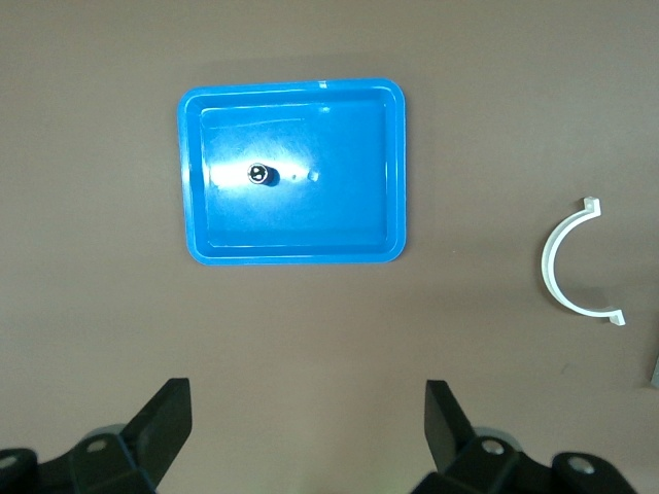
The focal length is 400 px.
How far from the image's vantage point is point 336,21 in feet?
1.905

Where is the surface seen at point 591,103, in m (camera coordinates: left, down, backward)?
(-0.376, -0.215, -0.575)

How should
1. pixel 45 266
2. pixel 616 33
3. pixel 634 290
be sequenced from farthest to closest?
pixel 45 266 > pixel 634 290 > pixel 616 33

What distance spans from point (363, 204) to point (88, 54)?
48.3cm

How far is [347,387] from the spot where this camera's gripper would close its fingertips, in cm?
52.3

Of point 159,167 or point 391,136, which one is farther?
point 159,167

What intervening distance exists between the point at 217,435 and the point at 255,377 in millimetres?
132

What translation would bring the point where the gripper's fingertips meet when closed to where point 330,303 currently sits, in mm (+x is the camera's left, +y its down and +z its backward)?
(-6, 21, -477)

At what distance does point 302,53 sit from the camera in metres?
0.590

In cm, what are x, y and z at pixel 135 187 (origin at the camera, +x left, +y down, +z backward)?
(31.5, -10.2, -63.4)

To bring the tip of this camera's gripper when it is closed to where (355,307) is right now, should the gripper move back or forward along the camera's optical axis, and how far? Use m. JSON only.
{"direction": "forward", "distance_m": 0.475}

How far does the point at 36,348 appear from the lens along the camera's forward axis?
0.684m

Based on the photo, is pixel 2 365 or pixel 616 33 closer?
pixel 616 33

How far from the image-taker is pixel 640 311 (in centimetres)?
61.3

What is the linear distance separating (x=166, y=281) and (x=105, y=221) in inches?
5.41

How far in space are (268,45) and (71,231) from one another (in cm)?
43.5

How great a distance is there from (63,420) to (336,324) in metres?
0.520

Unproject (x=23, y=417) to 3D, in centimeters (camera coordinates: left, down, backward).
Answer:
(55.1, 29.5, -70.5)

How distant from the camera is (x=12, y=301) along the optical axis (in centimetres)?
67.4

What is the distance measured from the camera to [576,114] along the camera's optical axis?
57.8cm

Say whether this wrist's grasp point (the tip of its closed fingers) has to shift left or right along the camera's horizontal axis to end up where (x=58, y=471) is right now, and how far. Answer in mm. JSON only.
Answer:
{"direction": "left", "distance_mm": 60}

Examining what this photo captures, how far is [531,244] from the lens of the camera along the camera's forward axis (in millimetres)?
609

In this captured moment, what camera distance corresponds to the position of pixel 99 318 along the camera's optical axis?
2.197ft

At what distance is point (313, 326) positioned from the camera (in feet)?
2.128

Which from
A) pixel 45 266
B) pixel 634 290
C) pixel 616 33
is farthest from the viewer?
pixel 45 266

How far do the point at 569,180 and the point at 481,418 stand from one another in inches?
15.83
